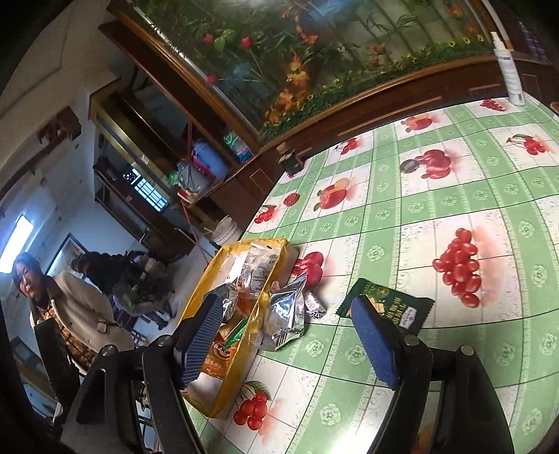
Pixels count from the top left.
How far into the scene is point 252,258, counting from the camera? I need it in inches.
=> Maybe 13.4 inches.
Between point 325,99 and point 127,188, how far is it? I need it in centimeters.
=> Close to 354.5 centimeters.
